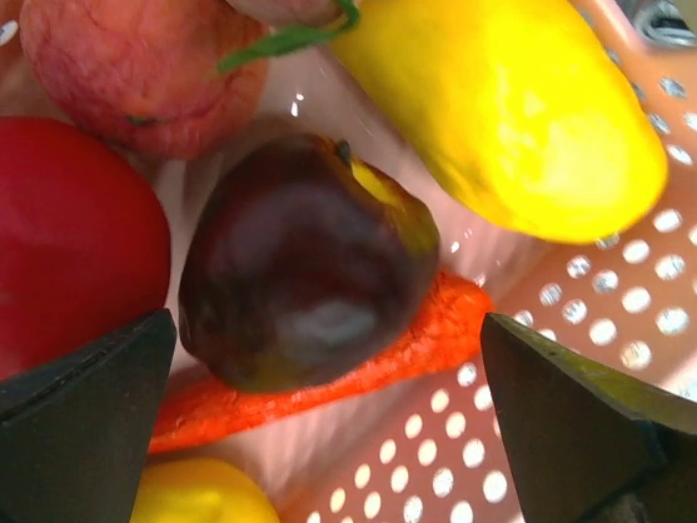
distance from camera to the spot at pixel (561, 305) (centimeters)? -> Maybe 19.8 centimeters.
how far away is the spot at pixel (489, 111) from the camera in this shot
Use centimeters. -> The depth is 15.0 centimeters.
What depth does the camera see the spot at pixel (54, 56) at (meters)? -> Somewhere near 0.124 meters.
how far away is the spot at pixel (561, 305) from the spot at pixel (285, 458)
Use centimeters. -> Best guess: 13.2 centimeters.
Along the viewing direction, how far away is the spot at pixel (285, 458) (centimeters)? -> Its depth is about 23.6 centimeters.
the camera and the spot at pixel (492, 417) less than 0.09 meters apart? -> No.
